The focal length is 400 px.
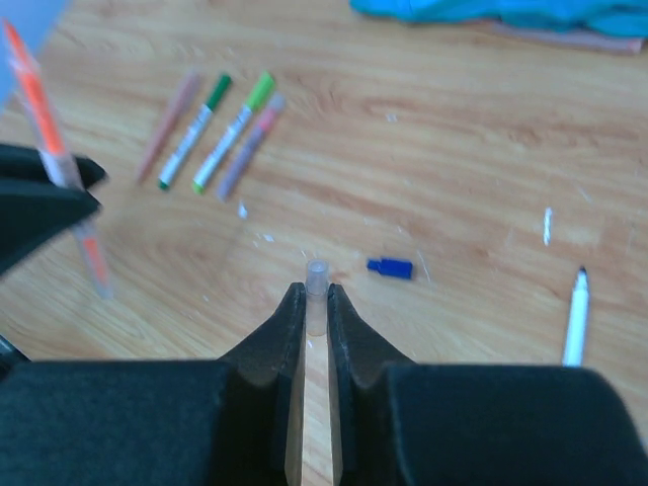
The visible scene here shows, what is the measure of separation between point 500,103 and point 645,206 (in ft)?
0.416

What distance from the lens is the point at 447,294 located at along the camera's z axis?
286 mm

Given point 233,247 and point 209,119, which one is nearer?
point 233,247

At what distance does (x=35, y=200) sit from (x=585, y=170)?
330 mm

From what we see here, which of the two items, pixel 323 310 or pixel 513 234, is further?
pixel 513 234

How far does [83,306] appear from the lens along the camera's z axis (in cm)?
40.0

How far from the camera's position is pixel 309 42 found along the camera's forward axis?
0.410 meters

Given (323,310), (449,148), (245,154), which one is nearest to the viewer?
(323,310)

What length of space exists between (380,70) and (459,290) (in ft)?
0.713

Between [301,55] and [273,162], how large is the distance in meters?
0.125

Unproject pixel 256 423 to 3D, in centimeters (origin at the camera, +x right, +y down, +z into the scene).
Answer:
(-0.7, 2.0, 4.2)

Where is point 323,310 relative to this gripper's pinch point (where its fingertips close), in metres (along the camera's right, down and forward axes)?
(0.007, 0.003, -0.019)

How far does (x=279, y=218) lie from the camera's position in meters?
0.354

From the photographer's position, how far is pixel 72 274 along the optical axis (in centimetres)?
42.0

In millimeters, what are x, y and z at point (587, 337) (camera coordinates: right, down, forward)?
(170, 62, 249)

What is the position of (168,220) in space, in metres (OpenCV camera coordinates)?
(-0.154, -0.021, 0.398)

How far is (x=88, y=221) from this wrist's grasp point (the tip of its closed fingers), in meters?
0.101

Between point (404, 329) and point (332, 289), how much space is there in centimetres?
16.7

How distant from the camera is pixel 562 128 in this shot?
295mm

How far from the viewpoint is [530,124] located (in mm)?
304

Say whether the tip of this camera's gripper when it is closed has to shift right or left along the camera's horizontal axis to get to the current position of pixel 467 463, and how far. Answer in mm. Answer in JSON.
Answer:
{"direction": "right", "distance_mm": 17}

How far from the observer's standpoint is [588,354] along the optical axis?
0.246m

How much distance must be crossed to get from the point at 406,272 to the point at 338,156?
5.01 inches

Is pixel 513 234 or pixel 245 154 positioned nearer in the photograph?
pixel 513 234

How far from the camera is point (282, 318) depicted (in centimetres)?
10.7

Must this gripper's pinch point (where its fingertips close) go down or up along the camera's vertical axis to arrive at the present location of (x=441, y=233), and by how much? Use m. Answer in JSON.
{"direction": "up", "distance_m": 0.025}

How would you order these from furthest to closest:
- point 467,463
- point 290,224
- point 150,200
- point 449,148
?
point 150,200 > point 290,224 > point 449,148 > point 467,463
